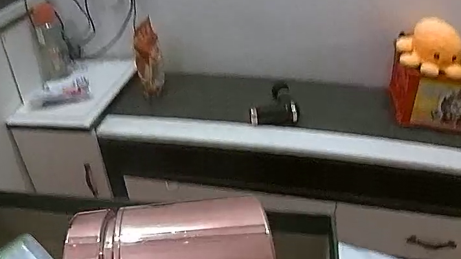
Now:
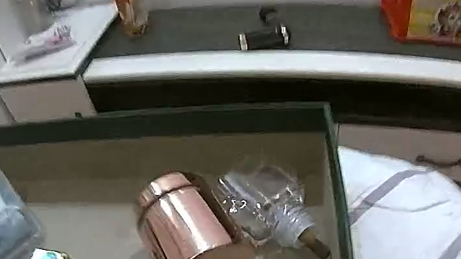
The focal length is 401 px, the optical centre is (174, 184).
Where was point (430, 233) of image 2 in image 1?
out of view
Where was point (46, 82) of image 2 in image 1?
[61, 131]
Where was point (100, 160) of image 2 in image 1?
hidden
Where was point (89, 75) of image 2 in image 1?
[102, 130]
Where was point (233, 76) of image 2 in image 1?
[242, 149]
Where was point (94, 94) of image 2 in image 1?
[106, 149]
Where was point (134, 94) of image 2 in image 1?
[144, 155]
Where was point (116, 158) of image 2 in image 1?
hidden
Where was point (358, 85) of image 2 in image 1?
[359, 167]
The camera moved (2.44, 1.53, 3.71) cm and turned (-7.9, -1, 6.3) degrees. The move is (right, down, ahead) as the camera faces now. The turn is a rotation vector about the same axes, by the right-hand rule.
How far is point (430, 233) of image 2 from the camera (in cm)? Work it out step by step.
Same point in image 1: out of view, so can't triangulate
Depth by eye ≈ 19.6 cm
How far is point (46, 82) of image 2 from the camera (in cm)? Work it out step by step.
Same point in image 1: (61, 131)
Lens distortion: too large to triangulate
Depth by eye ≈ 100.6 cm
